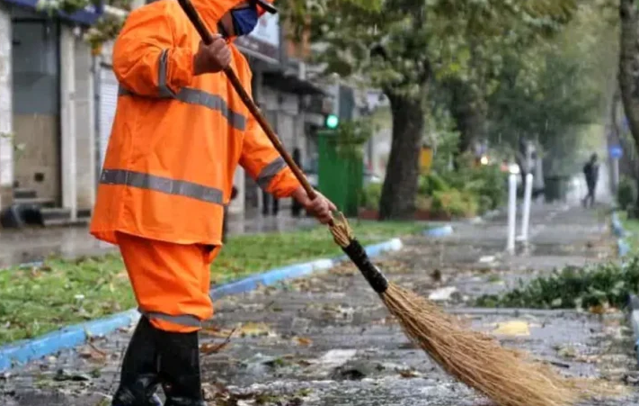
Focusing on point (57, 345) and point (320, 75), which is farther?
point (320, 75)

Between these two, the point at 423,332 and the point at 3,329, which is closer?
the point at 423,332

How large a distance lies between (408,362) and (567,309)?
137 inches

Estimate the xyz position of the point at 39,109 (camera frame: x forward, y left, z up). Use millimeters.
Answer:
(25980, 5358, 1786)

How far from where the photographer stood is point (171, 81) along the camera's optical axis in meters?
5.31

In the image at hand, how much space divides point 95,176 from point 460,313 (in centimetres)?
1770

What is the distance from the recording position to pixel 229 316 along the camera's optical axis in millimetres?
10592

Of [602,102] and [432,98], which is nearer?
[432,98]

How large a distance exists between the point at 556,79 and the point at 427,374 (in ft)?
151

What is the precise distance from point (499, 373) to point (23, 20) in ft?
66.9

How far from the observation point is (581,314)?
35.1 feet

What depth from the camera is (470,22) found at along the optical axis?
18.0m

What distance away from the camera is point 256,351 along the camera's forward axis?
8408mm

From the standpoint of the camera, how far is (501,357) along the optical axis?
6181 millimetres

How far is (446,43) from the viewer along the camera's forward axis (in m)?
21.0

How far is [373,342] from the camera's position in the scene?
8.90m

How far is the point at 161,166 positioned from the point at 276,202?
33.4 metres

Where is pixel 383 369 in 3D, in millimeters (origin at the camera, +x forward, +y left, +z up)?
(7574, -355, -925)

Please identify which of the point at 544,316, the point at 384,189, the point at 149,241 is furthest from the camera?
the point at 384,189

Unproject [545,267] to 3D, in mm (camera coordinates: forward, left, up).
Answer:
(16516, -2740, -783)

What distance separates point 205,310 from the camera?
18.4 ft

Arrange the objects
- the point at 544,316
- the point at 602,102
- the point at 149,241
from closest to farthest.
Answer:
the point at 149,241
the point at 544,316
the point at 602,102

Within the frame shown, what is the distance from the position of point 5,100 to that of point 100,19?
4520mm
